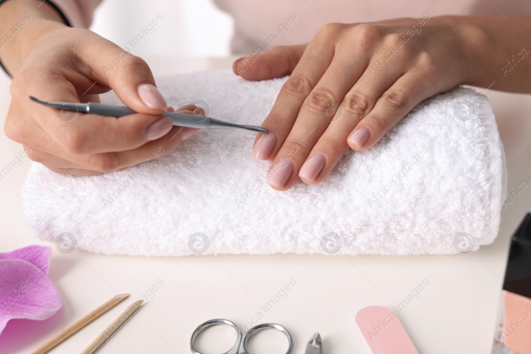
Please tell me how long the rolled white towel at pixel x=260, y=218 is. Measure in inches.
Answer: 11.9
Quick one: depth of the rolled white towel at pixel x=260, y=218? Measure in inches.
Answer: 13.1
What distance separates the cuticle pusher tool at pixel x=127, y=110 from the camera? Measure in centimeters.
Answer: 29.8
